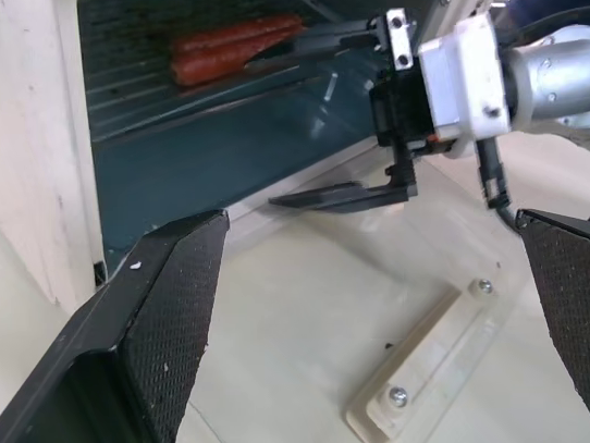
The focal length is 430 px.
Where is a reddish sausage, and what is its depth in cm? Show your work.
Pixel: (245, 29)
Edges: (173, 48), (299, 17)
Span in pixels = √((299 − 173)² + (48 − 17)²) = 130 px
Physical span ≈ 9.0 cm
Depth = focal length × physical span ÷ span in pixels = 430 × 9.0 ÷ 130 = 29.8 cm
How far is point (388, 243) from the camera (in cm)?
31.5
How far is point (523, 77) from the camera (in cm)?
22.6
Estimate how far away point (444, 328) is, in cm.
27.5
